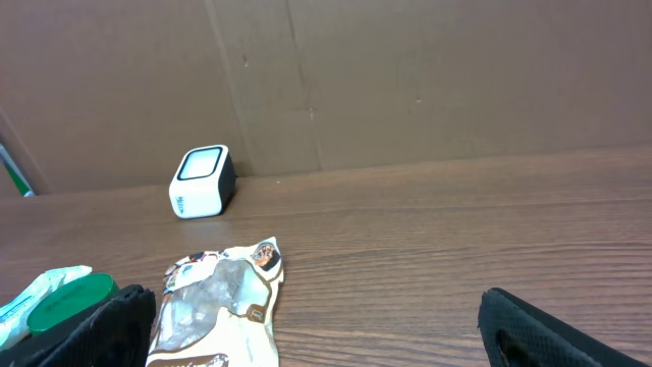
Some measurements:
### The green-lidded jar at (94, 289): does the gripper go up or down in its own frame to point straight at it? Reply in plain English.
Shift down.

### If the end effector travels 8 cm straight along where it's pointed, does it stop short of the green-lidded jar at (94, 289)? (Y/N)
Y

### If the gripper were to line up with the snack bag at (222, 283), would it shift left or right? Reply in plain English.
Left!

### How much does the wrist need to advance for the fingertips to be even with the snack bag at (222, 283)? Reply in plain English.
Approximately 20.4 cm.

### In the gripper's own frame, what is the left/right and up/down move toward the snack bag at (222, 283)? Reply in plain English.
The gripper should go 10.9 cm to the left and 17.5 cm down.

